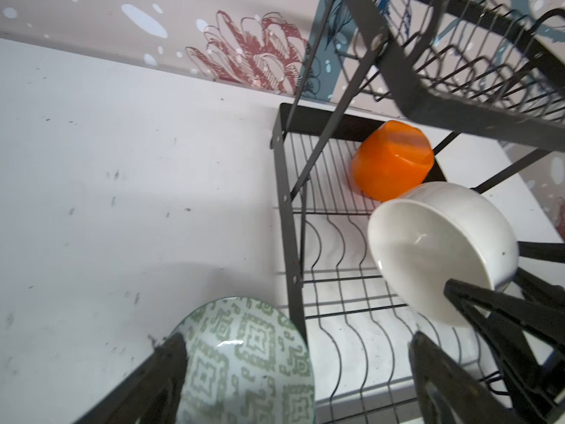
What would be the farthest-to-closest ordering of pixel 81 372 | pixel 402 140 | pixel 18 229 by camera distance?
pixel 402 140 > pixel 18 229 > pixel 81 372

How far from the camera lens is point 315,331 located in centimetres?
28.7

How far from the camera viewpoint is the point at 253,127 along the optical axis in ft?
1.38

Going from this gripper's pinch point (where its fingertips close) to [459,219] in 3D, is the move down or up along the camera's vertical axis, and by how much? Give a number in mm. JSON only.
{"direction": "up", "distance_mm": 44}

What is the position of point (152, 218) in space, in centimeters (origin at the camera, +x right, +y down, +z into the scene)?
(-16.0, 0.7, 30.6)

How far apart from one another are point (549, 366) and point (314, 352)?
201 millimetres

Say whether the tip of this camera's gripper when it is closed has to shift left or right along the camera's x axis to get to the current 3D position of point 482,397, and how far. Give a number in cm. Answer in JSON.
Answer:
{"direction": "right", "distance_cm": 4.8}

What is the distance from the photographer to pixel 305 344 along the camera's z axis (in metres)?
0.21

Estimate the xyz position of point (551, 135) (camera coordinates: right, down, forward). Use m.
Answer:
(0.183, -0.049, 0.149)

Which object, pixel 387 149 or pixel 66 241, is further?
pixel 387 149

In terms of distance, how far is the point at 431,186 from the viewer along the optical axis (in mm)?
187

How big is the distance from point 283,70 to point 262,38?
0.07 meters

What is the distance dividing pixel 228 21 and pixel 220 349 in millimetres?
469

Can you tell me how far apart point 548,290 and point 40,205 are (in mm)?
487

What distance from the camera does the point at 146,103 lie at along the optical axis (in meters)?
0.39

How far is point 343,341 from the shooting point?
0.29 m

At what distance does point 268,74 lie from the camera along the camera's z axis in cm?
49.0

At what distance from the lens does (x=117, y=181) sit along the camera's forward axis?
1.042 feet

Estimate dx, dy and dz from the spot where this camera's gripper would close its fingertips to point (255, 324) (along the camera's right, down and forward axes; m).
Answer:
(-0.030, 0.050, 0.134)

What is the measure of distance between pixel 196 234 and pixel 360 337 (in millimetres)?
238

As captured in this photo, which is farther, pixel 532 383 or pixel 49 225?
pixel 49 225

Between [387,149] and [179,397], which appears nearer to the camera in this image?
[179,397]

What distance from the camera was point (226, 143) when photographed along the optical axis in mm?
391

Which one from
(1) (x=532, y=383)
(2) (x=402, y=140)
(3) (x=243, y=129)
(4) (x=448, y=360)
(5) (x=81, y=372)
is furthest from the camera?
(3) (x=243, y=129)

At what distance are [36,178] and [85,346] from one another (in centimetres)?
19.5

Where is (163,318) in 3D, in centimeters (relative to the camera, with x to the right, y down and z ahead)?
(-12.4, 10.4, 26.1)

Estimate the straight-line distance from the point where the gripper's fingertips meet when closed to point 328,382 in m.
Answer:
0.22
